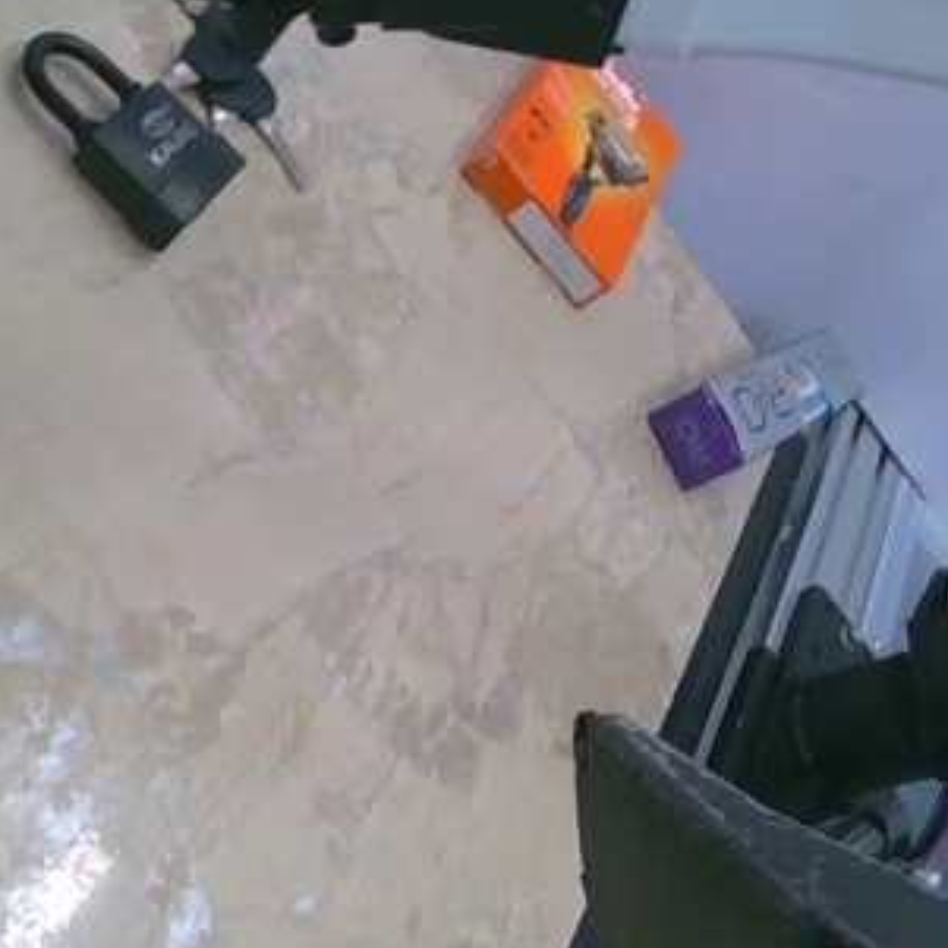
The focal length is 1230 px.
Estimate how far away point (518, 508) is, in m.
0.562
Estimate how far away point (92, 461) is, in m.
0.419
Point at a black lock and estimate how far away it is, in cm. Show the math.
Pixel: (159, 165)
Edges: (32, 40), (201, 209)
Span in pixels = √((201 − 32)² + (209 − 40)²) = 239 px
Physical span ≈ 8.8 cm
Depth = focal length × physical span / span in pixels = 1230 × 8.8 / 239 = 45.3 cm
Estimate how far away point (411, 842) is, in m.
0.451
